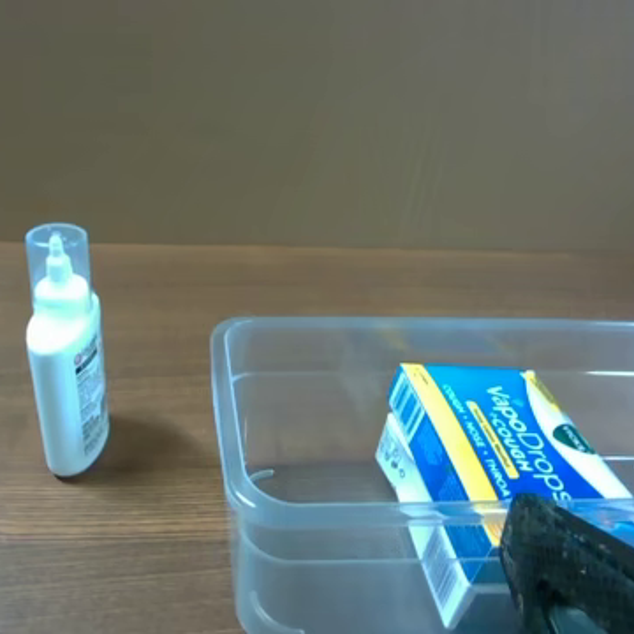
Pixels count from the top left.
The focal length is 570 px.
> Is the small white bottle @ (64, 326) in the direction the gripper goes when it moves left in the camera image?
yes
> Gripper's trailing side when heading for the small white bottle @ (64, 326), camera view: left or right?
right
